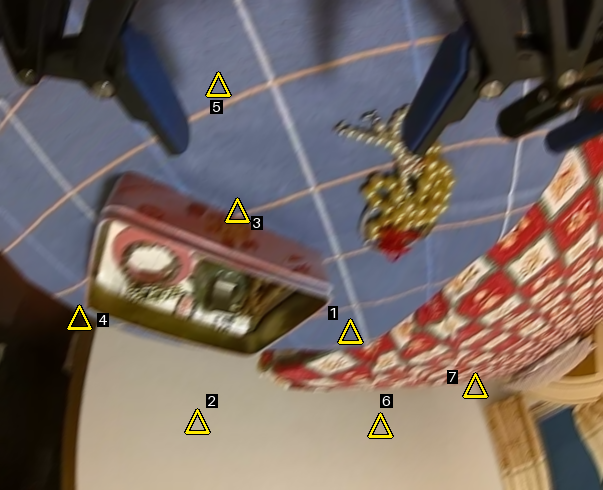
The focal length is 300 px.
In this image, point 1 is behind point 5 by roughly 23.1 cm.
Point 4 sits 143.0 cm from the camera.
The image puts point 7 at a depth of 185.3 cm.
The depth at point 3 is 23.0 cm.
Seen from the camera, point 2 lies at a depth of 111.5 cm.
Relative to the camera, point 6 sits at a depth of 161.6 cm.
